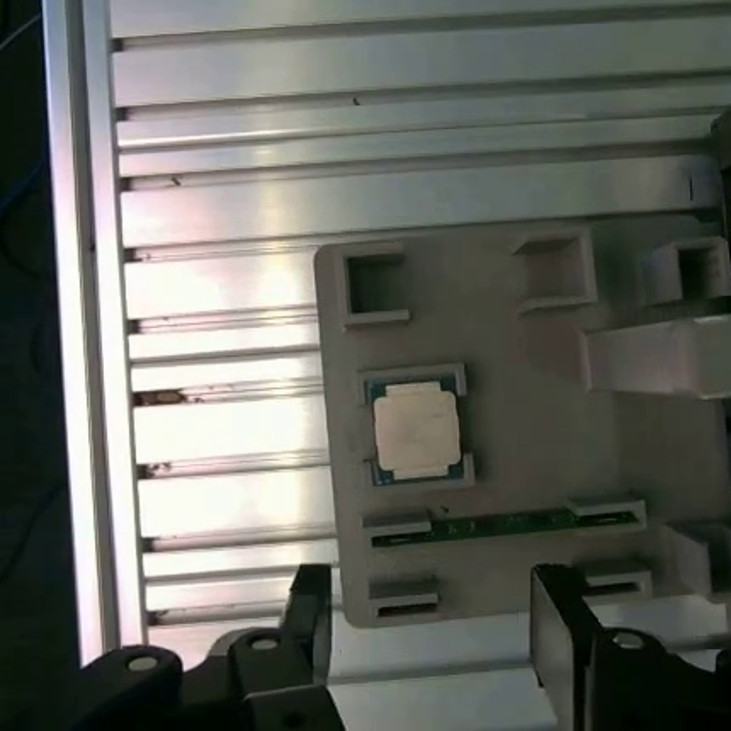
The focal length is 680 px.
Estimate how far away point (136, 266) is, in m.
0.370
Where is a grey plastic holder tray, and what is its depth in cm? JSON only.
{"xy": [566, 475], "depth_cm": 36.5}
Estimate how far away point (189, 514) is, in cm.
36.6
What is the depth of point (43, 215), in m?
1.179
